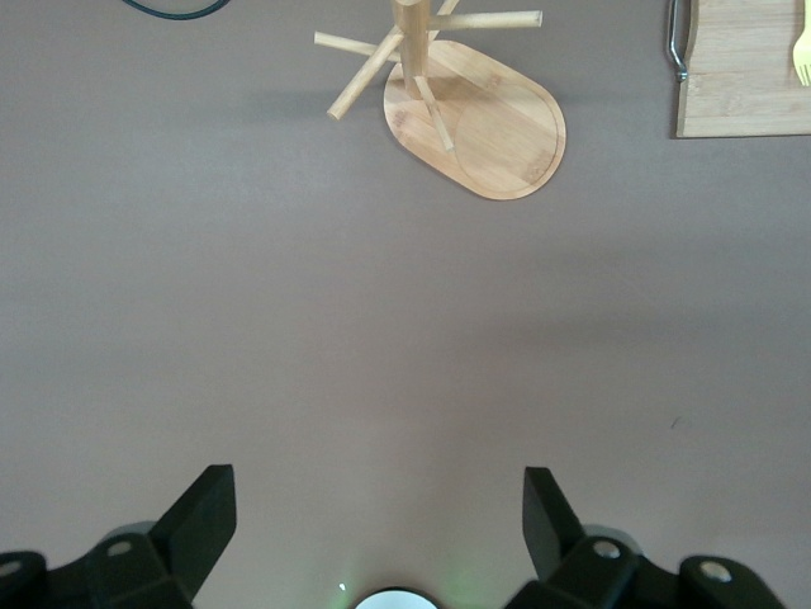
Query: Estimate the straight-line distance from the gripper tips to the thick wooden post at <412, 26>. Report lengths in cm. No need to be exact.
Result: Looks like 29 cm.
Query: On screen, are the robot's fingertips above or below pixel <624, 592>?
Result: In the image, the robot's fingertips are above pixel <624, 592>.
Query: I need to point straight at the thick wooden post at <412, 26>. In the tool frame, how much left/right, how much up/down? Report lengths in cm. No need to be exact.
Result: Move the gripper 1 cm to the right and 23 cm up.
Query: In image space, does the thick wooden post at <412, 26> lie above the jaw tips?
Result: Yes.
